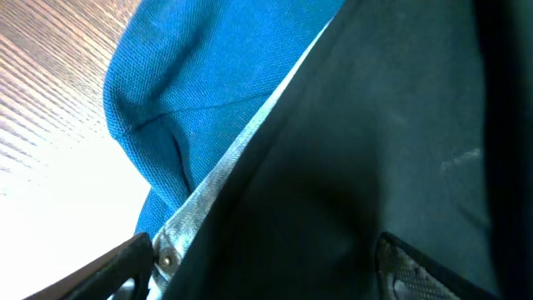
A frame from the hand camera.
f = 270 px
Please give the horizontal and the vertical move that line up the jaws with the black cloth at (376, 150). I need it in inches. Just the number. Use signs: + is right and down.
+1.9, -0.8
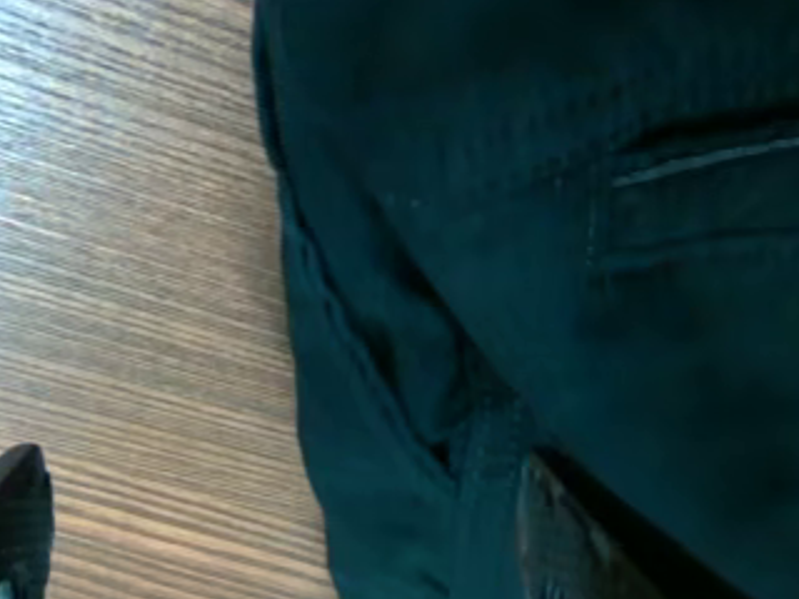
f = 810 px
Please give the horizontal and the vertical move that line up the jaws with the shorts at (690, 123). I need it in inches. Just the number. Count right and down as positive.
+2.5, -1.1
